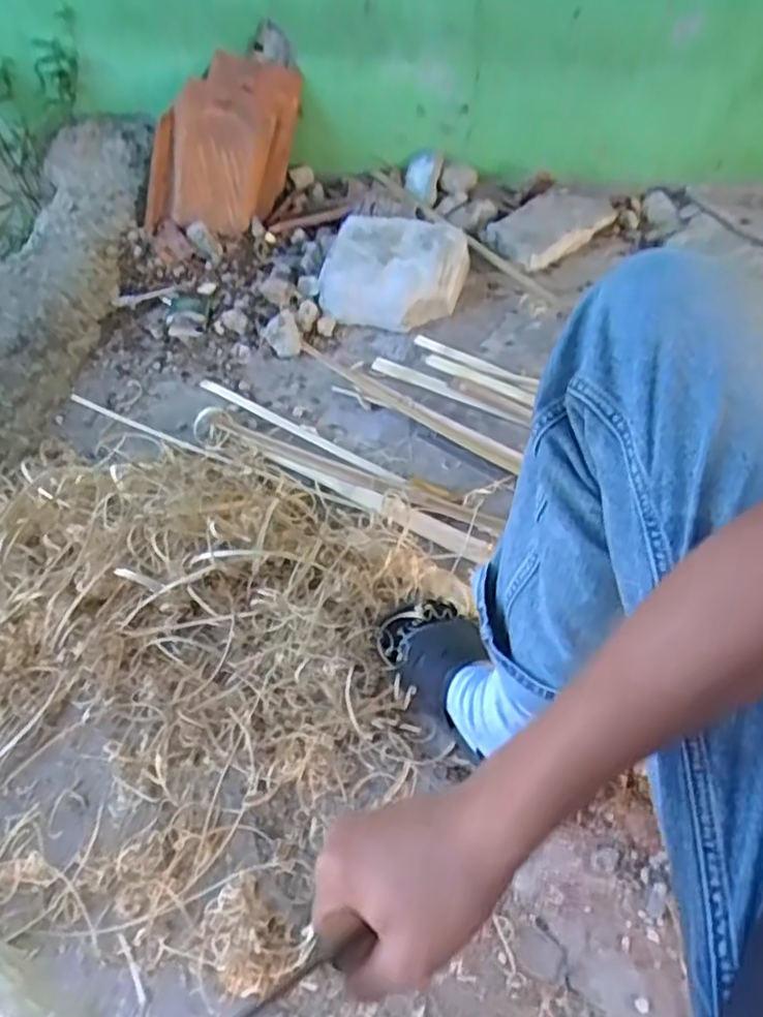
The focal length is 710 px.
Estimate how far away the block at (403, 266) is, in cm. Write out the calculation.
Opposite edges: (320, 273), (468, 273)
True size: about 27.0 cm
Size in the image = 468 - 320 = 148 px
Distance from the camera = focal length * true size / size in the image = 710 * 27.0 / 148 = 129.5 cm
